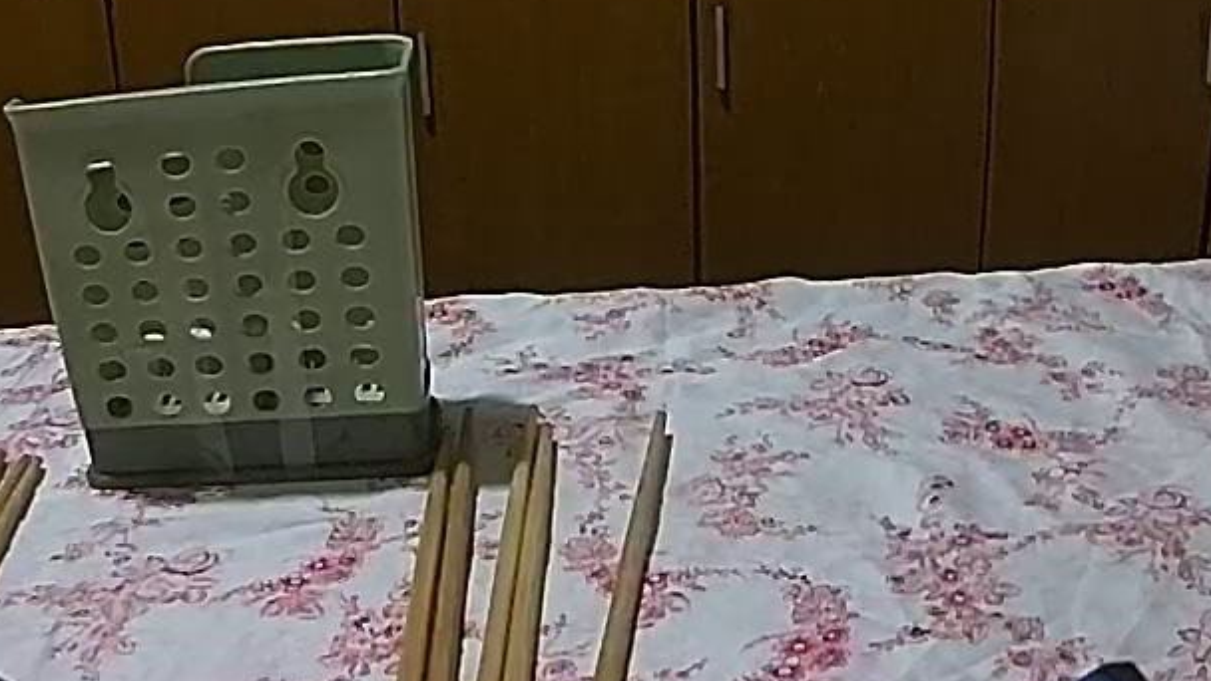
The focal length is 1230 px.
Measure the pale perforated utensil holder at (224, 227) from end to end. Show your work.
Actual size: about 15.4 cm
Edges: (208, 48), (233, 476)
Size in pixels = sqrt((233 - 208)^2 + (476 - 48)^2) = 429 px
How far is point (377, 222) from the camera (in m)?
0.390
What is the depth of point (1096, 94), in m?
1.583
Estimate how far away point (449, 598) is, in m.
0.347
